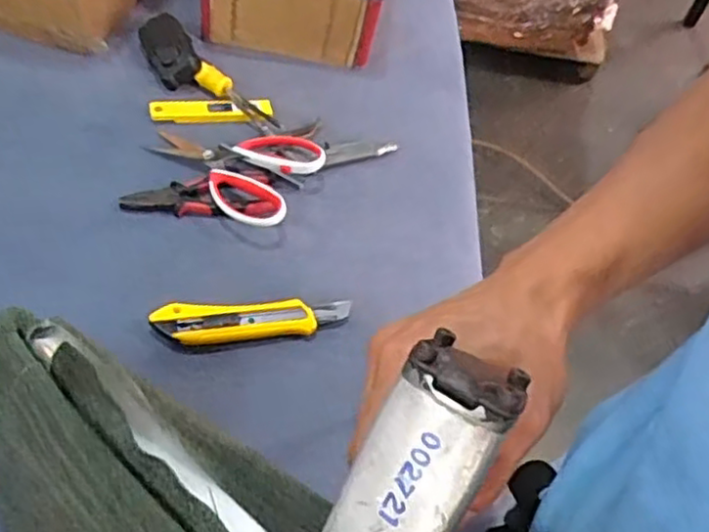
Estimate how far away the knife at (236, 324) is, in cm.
59.7
